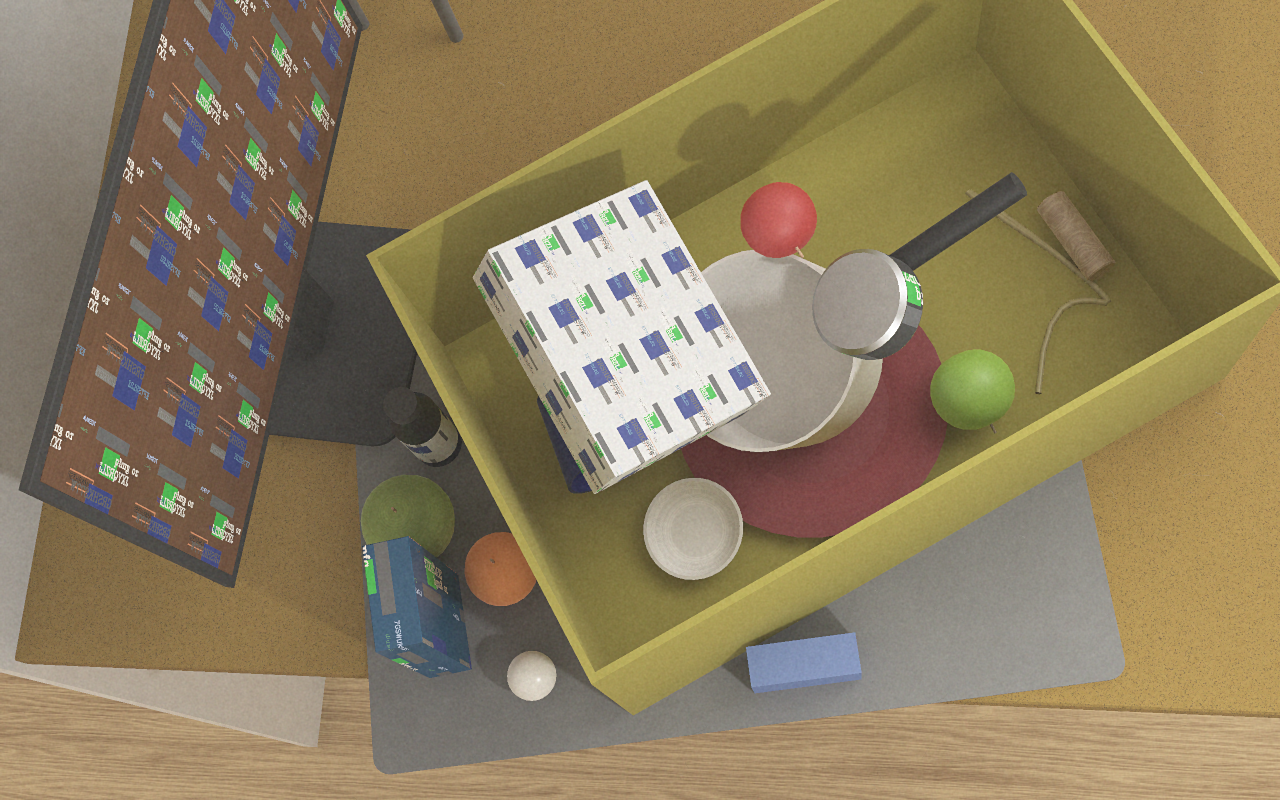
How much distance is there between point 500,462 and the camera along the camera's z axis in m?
1.321

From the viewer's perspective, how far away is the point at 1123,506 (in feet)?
4.294

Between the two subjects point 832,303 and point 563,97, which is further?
point 563,97

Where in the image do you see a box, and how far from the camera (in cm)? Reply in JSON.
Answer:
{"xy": [619, 334], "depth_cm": 119.4}

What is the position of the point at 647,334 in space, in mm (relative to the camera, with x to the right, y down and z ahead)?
(6, -52, 1202)

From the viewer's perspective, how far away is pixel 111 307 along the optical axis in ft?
3.400

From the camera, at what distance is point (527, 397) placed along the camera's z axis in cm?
140.8

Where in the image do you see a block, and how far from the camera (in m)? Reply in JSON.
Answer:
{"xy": [804, 663], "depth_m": 1.259}

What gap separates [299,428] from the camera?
4.667 feet

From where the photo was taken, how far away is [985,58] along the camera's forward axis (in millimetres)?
1443

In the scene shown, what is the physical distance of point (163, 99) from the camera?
1077 millimetres

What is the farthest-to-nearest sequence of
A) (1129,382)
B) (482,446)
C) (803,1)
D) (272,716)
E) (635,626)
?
(272,716)
(803,1)
(635,626)
(482,446)
(1129,382)

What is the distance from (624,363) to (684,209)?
0.299 m

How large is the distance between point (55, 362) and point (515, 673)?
1.599 feet

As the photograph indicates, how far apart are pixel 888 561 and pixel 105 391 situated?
2.116 ft

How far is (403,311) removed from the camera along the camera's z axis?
1213 mm

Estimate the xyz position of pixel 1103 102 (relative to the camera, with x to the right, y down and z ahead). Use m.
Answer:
(0.384, -0.247, 1.247)

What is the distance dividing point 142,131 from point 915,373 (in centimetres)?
68.7

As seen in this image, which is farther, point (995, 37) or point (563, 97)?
point (563, 97)
